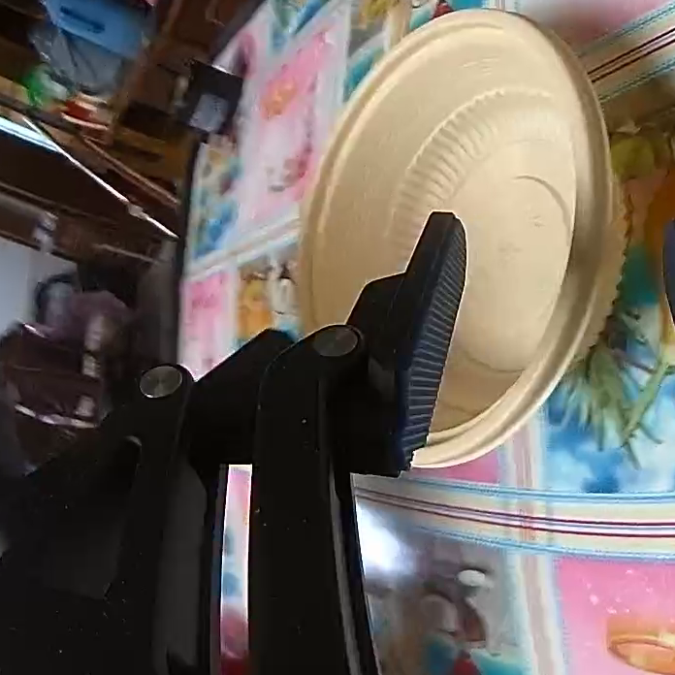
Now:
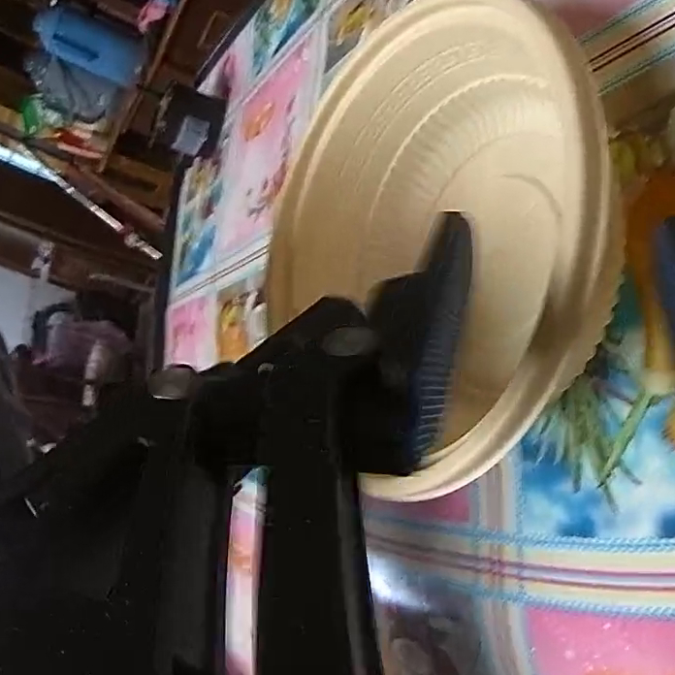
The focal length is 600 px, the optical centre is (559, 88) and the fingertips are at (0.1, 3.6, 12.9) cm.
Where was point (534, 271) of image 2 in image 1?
[546, 261]
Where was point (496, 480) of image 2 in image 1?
[522, 442]
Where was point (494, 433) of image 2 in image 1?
[512, 409]
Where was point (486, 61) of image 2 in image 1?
[499, 75]
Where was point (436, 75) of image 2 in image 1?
[452, 86]
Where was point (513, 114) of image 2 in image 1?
[524, 122]
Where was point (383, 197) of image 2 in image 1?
[403, 194]
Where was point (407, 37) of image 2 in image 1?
[424, 54]
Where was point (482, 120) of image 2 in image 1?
[496, 127]
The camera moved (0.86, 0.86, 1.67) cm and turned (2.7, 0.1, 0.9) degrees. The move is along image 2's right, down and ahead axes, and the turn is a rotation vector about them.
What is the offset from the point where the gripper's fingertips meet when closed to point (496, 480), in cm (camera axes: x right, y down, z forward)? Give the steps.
In image 1: (522, 442)
Lens distortion: too large to triangulate
Estimated depth ≈ 15.0 cm
Right of the camera ≈ -1.9 cm
Down from the camera ≈ 11.7 cm
Offset = (right, down, depth) - fingertips = (-1.9, 11.7, 15.0) - (0.1, 3.6, 12.9) = (-2.0, 8.1, 2.1) cm
If I closed now, would that point be between the fingertips? no
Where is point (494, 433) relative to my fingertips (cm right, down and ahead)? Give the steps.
In image 1: (512, 409)
Lens distortion: too large to triangulate
Estimated depth ≈ 11.0 cm
Right of the camera ≈ -1.4 cm
Down from the camera ≈ 7.2 cm
Offset = (right, down, depth) - fingertips = (-1.4, 7.2, 11.0) - (0.1, 3.6, 12.9) = (-1.5, 3.6, -1.9) cm
If I closed now, would that point be between the fingertips? no
